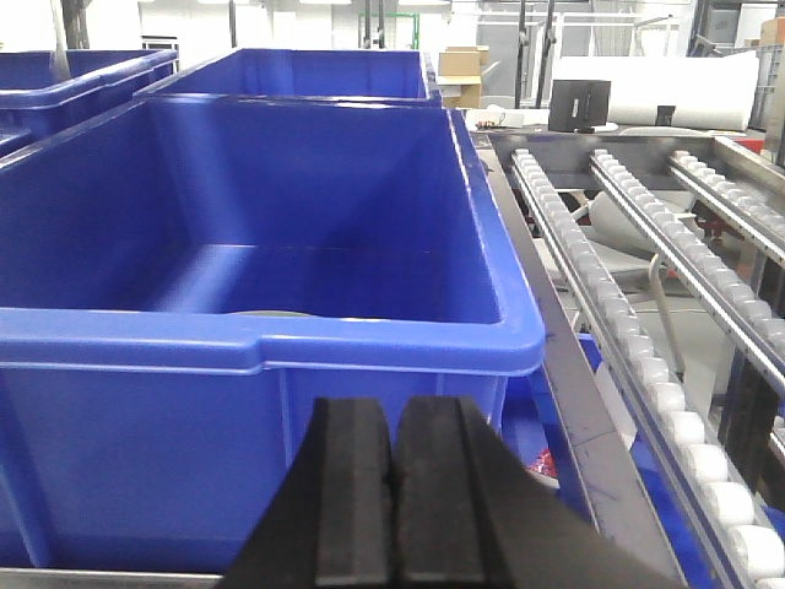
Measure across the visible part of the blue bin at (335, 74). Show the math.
Real size ≈ 34.0 cm
Opposite edges: (185, 70), (434, 78)
Size in pixels = √((434 − 185)² + (78 − 70)²) = 249 px
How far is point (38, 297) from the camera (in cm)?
47.7
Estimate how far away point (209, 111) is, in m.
0.664
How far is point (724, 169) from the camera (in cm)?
111.6
